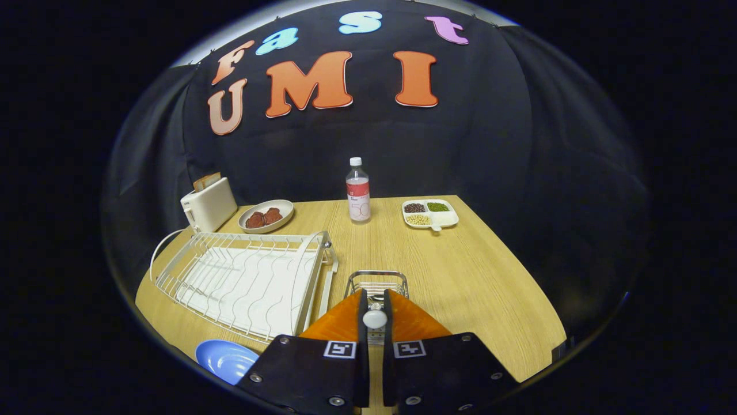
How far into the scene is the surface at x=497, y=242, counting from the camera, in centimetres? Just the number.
36.7
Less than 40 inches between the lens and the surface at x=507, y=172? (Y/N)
Y
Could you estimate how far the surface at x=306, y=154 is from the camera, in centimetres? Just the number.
60.7
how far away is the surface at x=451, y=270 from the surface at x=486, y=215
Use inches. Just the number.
20.6
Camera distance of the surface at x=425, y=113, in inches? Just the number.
20.5
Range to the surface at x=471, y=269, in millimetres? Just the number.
307
